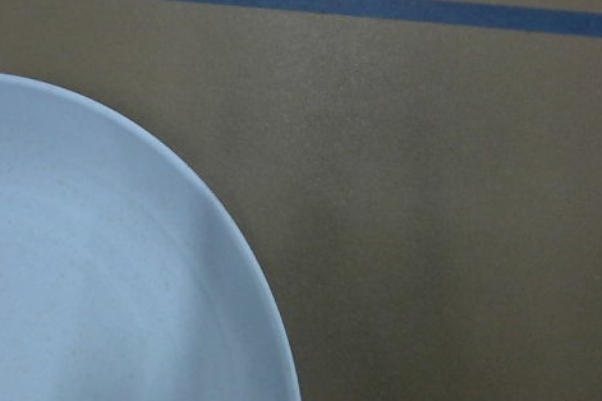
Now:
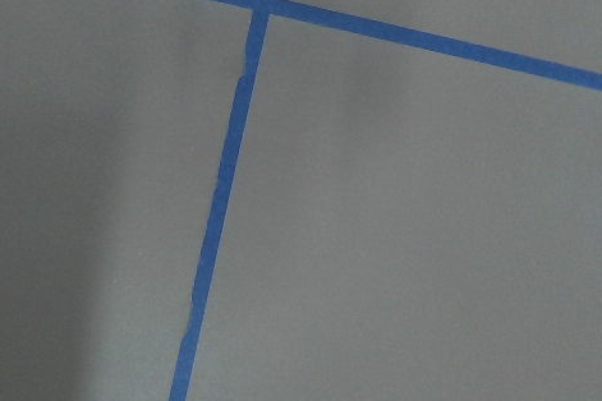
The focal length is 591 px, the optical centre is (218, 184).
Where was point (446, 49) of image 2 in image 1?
out of view
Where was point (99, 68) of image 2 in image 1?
[398, 150]
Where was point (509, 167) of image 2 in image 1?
out of view
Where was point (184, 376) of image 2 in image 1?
out of view
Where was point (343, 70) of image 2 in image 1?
out of view
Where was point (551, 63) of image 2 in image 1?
out of view
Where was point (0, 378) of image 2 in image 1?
out of view
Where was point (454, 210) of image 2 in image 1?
out of view
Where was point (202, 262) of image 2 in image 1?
out of view
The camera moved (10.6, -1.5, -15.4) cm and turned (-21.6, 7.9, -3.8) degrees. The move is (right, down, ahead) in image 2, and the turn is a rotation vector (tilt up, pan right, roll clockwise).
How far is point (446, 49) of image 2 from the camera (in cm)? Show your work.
Same point in image 1: out of view, so can't triangulate
Estimated depth ~ 35.6 cm
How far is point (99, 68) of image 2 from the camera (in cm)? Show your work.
Same point in image 1: (398, 150)
Lens distortion: small
Without the rotation = (398, 150) rotated by (21.6, -7.9, 3.8) degrees = (333, -74)
Disparity in x = 333 - 99 = 234 px
Pixels from centre = 333 - 218 = 115 px
Depth = (focal length * move right - pixels from centre * move ahead) / disparity = (591 * 10.6 - 115 * (-15.4)) / 234 = (6264.6 - (-1771)) / 234 = 8035.6 / 234 = 34.3 cm
